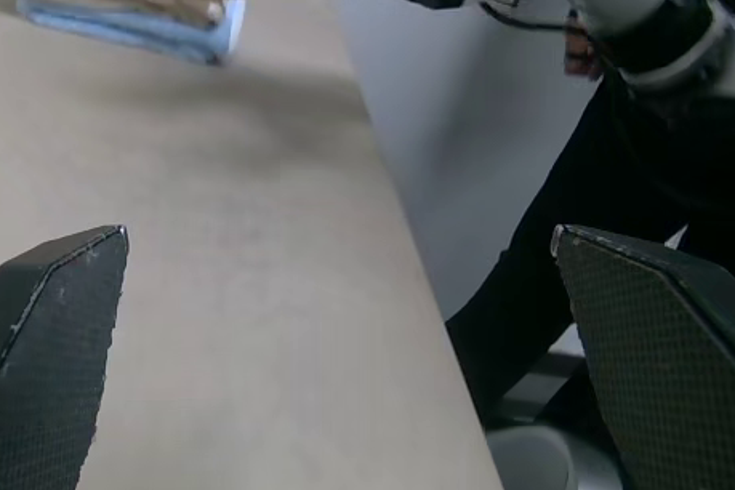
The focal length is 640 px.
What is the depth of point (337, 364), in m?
0.271
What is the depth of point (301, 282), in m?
0.310
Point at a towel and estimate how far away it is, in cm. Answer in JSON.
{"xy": [128, 28], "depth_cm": 48.9}
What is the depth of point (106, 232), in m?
0.095
